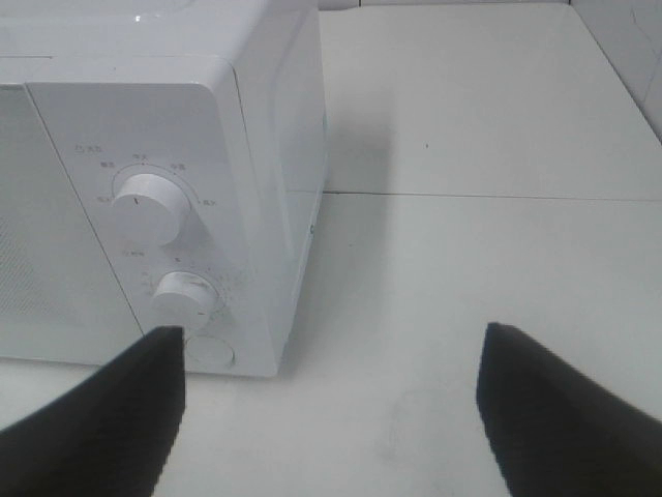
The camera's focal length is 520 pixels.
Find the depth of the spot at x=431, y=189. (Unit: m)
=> 0.573 meters.
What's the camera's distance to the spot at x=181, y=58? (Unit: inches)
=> 10.5 inches.
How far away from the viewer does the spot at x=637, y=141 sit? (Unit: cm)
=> 61.5 centimeters.
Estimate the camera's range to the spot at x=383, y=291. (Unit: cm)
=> 46.7 centimeters.
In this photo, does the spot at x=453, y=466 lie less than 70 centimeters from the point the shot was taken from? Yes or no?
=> Yes.
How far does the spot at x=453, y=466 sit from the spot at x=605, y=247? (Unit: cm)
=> 26.9 centimeters.
